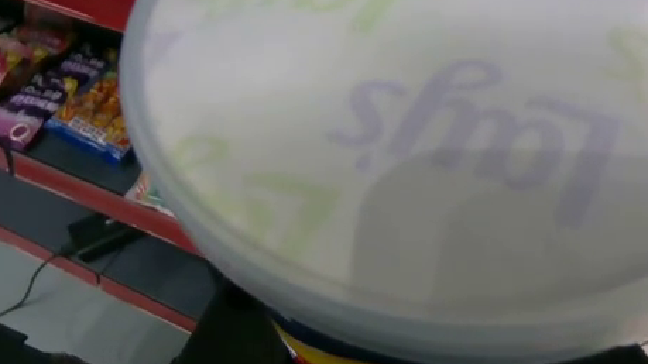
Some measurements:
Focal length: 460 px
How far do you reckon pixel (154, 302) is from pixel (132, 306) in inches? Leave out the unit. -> 4.1
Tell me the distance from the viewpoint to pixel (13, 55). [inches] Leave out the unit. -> 34.0
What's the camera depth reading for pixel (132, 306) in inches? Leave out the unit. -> 44.6
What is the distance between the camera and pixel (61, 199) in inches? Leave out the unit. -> 46.7
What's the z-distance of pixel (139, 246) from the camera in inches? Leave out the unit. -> 44.4
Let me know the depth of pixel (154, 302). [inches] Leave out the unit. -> 42.0
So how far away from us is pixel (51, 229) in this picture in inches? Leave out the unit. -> 45.3
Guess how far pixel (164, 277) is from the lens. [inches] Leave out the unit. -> 42.7
